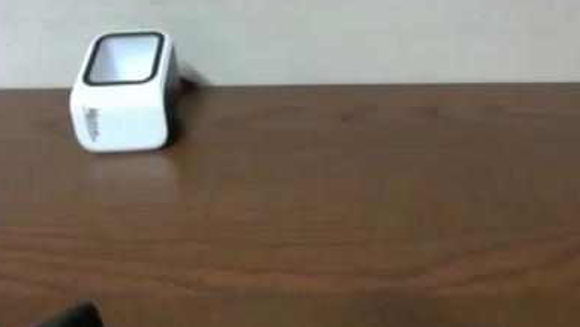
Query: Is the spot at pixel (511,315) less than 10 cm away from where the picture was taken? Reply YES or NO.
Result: NO.
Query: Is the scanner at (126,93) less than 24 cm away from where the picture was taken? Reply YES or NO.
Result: NO.
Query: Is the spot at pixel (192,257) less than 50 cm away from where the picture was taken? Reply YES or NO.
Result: YES.
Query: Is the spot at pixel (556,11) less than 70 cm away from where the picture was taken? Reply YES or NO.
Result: YES.
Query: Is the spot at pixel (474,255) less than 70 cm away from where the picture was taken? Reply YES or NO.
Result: YES.
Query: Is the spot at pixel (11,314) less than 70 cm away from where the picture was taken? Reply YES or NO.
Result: YES.
